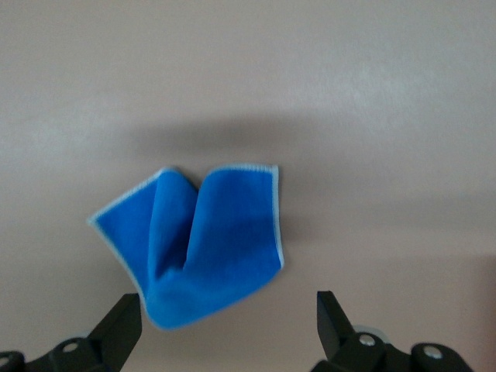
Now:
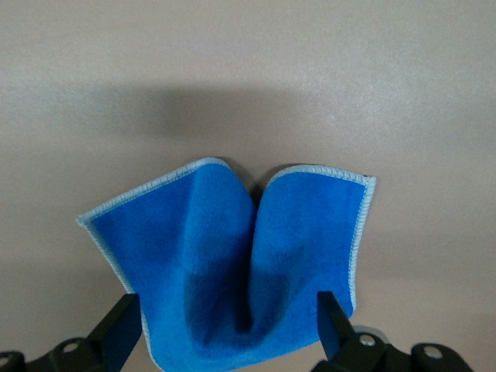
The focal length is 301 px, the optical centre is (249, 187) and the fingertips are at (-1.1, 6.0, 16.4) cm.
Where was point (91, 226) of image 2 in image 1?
[96, 224]
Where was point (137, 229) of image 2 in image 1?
[126, 222]
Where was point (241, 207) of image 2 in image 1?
[186, 197]
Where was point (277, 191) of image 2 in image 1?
[207, 183]
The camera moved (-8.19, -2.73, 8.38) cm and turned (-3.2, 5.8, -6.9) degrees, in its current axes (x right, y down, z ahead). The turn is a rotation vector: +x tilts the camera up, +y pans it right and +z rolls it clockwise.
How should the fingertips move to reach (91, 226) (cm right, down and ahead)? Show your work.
Match in image 1: (96, 224)
Lens distortion: small
With the camera's turn undone = (96, 224) rotated by (3.2, -5.8, 6.9) degrees = (54, 187)
Parallax in y = 187 - 226 = -39 px
Pixels from centre = 187 - 187 = 0 px
Depth = (focal length * move down - pixels from centre * move ahead) / parallax = (301 * (-2.73) - 0 * 8.38) / (-39) = (-821.73 - 0) / (-39) = -821.73 / (-39) = 21.1 cm
Right of the camera = (x - centre x) * depth / focal length = (91 - 249) * 21.1 / 301 = -11.1 cm
Down from the camera = (y - centre y) * depth / focal length = (226 - 187) * 21.1 / 301 = 2.7 cm
Offset = (right, down, depth) - fingertips = (-11.1, 2.7, 21.1) - (-1.1, 6.0, 16.4) = (-10.0, -3.3, 4.7) cm
Between the fingers? no
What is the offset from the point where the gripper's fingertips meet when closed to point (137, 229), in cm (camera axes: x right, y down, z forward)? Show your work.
Match in image 1: (126, 222)
Lens distortion: small
With the camera's turn undone = (126, 222) rotated by (3.2, -5.8, 6.9) degrees = (87, 189)
Parallax in x = 87 - 137 = -50 px
Pixels from centre = 87 - 249 = -162 px
Depth = (focal length * move right - pixels from centre * move ahead) / parallax = (301 * (-8.19) - (-162) * 8.38) / (-50) = (-2465.19 - (-1357.56)) / (-50) = -1107.63 / (-50) = 22.2 cm
Right of the camera = (x - centre x) * depth / focal length = (137 - 249) * 22.2 / 301 = -8.3 cm
Down from the camera = (y - centre y) * depth / focal length = (229 - 187) * 22.2 / 301 = 3.1 cm
Offset = (right, down, depth) - fingertips = (-8.3, 3.1, 22.2) - (-1.1, 6.0, 16.4) = (-7.2, -2.9, 5.8) cm
Between the fingers? no
